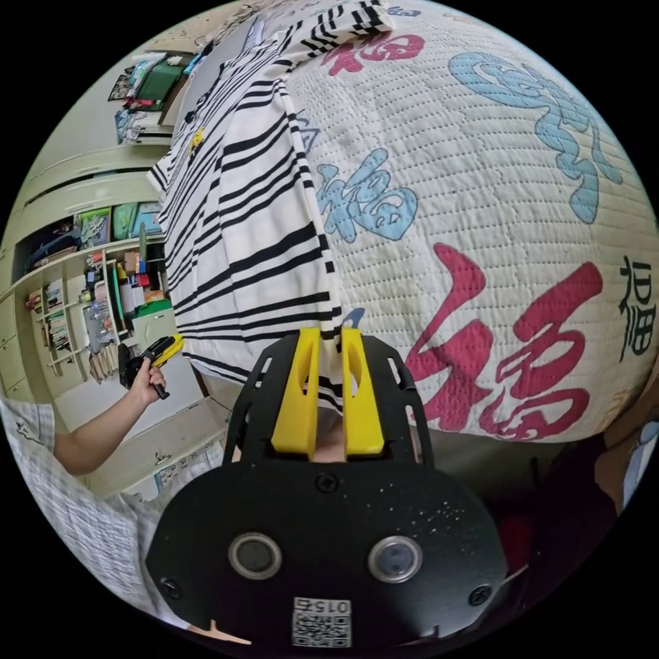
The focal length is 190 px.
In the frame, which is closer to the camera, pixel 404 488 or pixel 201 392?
pixel 404 488

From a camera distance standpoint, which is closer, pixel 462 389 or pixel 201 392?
pixel 462 389

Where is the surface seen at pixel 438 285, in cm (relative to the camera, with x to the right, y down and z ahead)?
(7.1, -3.2, 11.3)

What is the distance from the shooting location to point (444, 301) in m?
0.114

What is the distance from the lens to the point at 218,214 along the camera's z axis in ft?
0.646

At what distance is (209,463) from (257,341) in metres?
1.901

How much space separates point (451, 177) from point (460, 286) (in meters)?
0.073

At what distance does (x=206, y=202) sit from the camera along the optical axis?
21.0cm

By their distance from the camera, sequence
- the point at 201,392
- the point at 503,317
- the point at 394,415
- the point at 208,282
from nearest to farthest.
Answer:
the point at 394,415 < the point at 503,317 < the point at 208,282 < the point at 201,392

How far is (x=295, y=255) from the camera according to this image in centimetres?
15.7

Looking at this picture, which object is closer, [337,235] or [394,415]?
[394,415]

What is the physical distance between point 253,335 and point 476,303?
0.221 meters

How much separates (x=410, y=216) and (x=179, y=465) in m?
2.299

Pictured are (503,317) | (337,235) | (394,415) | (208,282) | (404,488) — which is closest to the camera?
(404,488)

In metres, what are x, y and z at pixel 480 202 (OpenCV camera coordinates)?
(0.093, -0.081, 0.081)

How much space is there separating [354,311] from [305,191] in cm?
10.7

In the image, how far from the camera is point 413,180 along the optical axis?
9.8cm

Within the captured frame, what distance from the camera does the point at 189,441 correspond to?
156.1 cm

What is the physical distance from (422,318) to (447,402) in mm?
76

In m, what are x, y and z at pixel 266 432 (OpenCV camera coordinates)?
(-0.023, 0.036, 0.062)

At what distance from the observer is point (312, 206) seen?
0.133 metres

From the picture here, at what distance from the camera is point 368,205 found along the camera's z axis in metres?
0.119

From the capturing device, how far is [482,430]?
128mm
